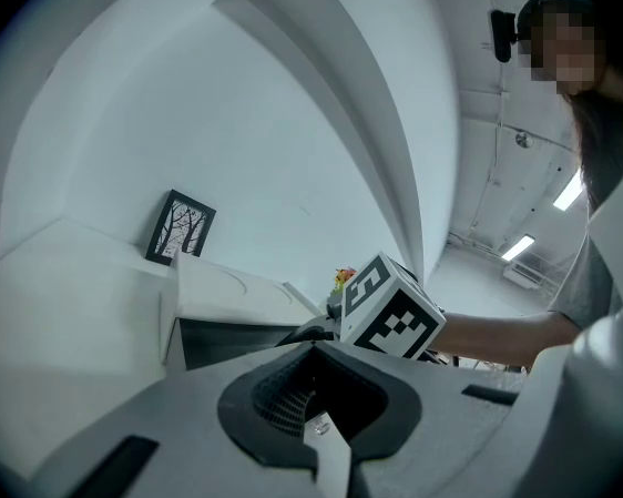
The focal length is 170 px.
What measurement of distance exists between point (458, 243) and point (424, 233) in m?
3.384

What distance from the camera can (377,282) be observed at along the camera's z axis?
0.127 metres

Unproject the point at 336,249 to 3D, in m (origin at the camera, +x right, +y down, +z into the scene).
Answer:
(0.113, -0.001, 0.755)

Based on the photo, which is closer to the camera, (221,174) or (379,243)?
(221,174)

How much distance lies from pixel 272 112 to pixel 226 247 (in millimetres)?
377

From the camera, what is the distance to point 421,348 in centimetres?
10.7

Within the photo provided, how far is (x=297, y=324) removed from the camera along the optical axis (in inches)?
9.59

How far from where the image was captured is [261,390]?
0.057 meters

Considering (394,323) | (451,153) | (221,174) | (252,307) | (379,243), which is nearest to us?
(394,323)

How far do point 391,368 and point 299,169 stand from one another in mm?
522

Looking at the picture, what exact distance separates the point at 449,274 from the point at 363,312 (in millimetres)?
4751

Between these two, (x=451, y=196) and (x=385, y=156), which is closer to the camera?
(x=385, y=156)

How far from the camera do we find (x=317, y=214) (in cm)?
60.2

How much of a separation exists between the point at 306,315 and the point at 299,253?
34.0 cm

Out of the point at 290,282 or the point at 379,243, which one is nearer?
the point at 290,282

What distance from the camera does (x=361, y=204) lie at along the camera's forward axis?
2.519ft

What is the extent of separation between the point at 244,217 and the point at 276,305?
27.2cm

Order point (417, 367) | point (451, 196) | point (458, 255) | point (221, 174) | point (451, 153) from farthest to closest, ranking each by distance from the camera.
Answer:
point (458, 255)
point (451, 196)
point (451, 153)
point (221, 174)
point (417, 367)

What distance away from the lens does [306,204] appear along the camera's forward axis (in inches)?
21.81

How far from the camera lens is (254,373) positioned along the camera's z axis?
0.065m

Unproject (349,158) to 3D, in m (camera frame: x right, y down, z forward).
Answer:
(0.148, -0.355, 0.606)

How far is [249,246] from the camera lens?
0.466 metres

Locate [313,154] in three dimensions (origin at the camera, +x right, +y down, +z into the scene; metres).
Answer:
(0.006, -0.300, 0.498)
